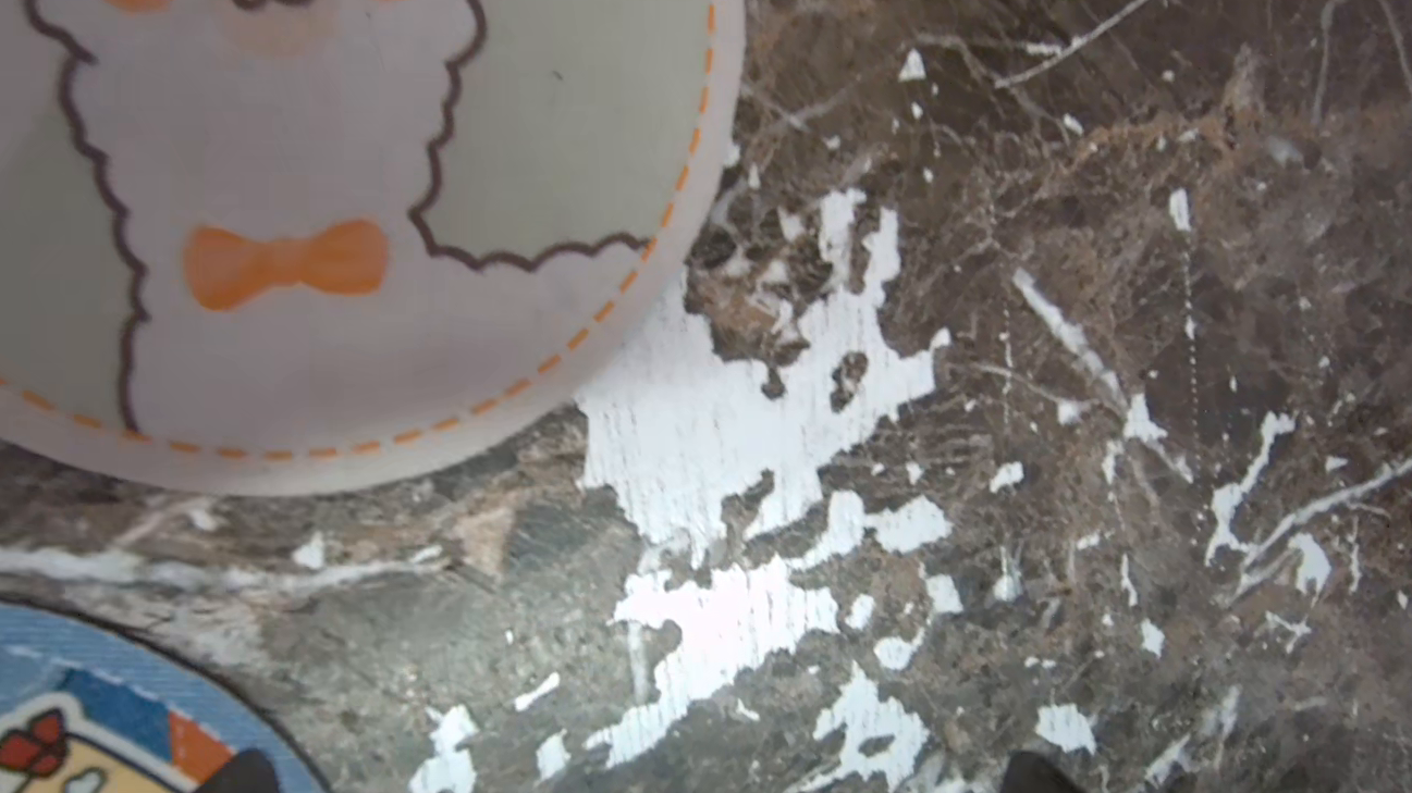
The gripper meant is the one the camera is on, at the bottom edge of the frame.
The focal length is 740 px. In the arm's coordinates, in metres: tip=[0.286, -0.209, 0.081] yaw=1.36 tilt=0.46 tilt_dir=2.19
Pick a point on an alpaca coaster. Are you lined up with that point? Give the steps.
Alpaca coaster: pixel (245, 60)
Where the gripper would land: (539, 573)
Gap right in the picture: about -0.052 m
Gap up in the picture: about 0.097 m
Picture right, in the arm's axes = (cos(yaw), sin(yaw)) = (cos(1.36), sin(1.36)) = (0.209, 0.978)
Picture up, in the arm's axes = (-sin(yaw), cos(yaw)) = (-0.978, 0.209)
Move = gap right * picture right + gap up * picture up = -0.052 * (0.209, 0.978) + 0.097 * (-0.978, 0.209) = (-0.106, -0.031) m
New position = tip + move = (0.286, -0.209) + (-0.106, -0.031) = (0.180, -0.240) m
Length of the move = sqrt((-0.106)^2 + (-0.031)^2) = 0.110 m
Lined up (within 0.02 m)? 0.110 >= 0.02, so no
